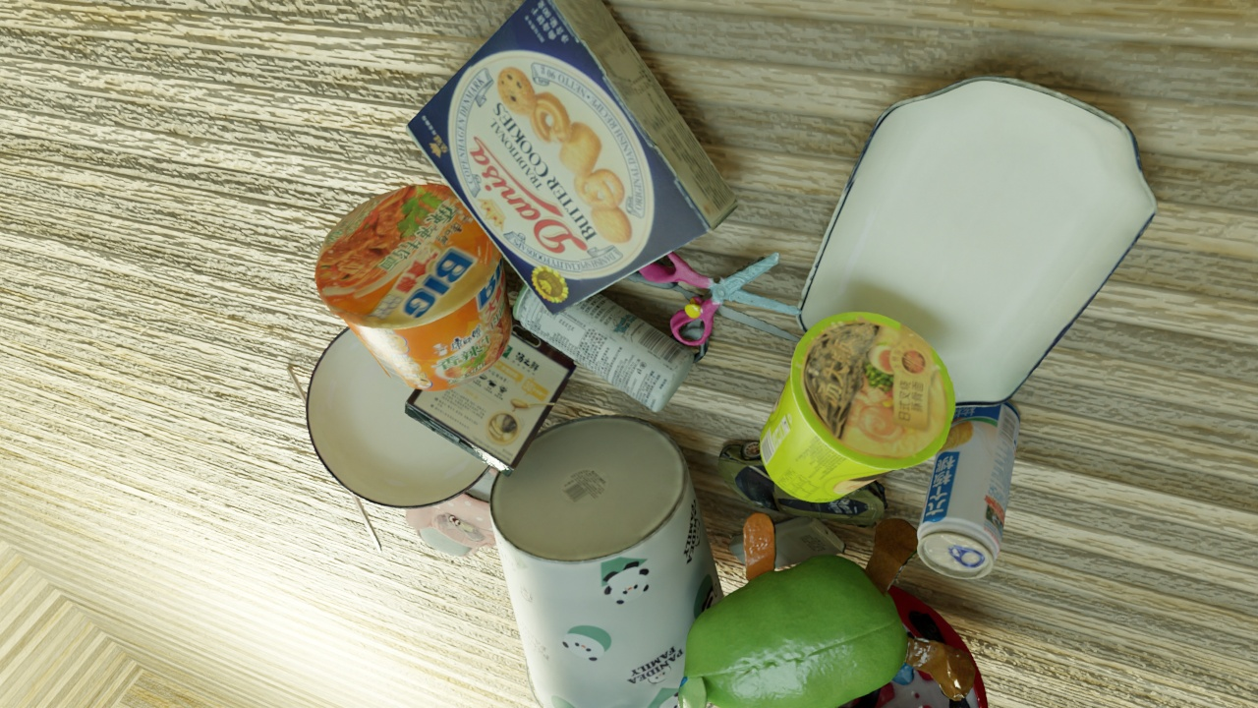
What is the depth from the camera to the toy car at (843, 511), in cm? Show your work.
Opposite edges: (718, 458), (885, 515)
Real span parallel to the image plane ≈ 15.8 cm
Span in pixels = √((885 − 718)² + (515 − 458)²) = 176 px
Focal length ≈ 900 px
Depth = focal length × real span ÷ span in pixels = 900 × 15.8 ÷ 176 = 80.8 cm
